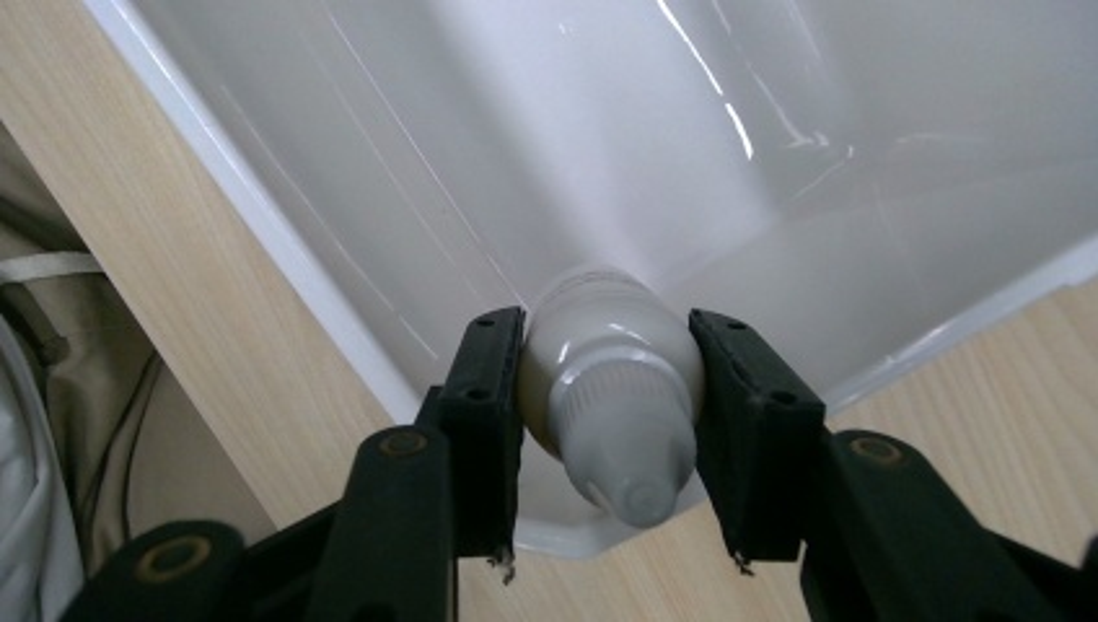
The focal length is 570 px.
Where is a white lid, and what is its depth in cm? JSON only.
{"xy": [620, 421], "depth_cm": 7.3}
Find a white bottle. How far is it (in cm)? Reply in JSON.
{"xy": [612, 377], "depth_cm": 7.9}
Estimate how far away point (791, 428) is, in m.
0.072
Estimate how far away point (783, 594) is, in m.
0.276
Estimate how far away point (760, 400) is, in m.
0.073
